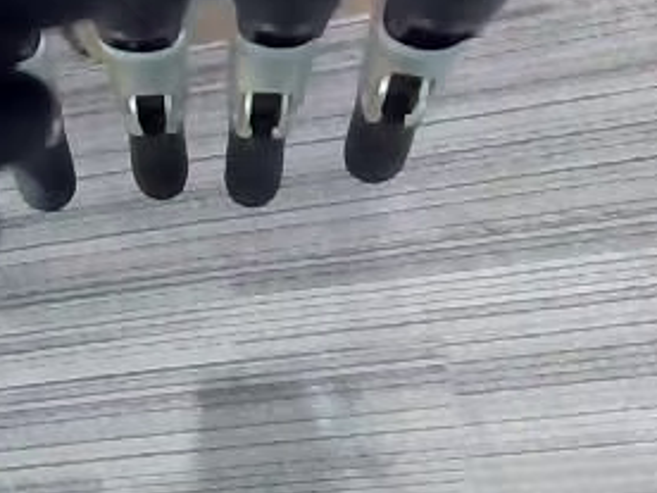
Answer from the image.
1. Is point <458, 477> less than 0.2 metres out from the lens? Write 1 for yes and 0 for no.
0
2. Estimate the distance between the camera and point <508, 167>.
0.662 metres
3. i need the depth for point <443, 25>
0.135 metres
4. how far is point <458, 477> from point <103, 170> in real life
0.375 metres
5. What is the distance between the camera and point <103, 170>?
0.643 metres
6. Quick one: depth of point <489, 220>?
0.652 metres
7. Tell me the distance from the viewpoint to point <379, 384>.
0.607 metres
8. Does the gap between the lens and point <334, 198> exceed 1 metre? Write 1 for yes and 0 for no.
0
